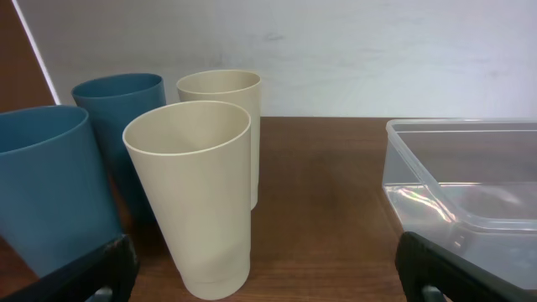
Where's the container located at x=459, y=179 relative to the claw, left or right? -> right
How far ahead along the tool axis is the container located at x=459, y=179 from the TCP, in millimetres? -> 265 millimetres
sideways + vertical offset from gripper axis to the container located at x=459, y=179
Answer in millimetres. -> right by 276 millimetres / down by 138 millimetres
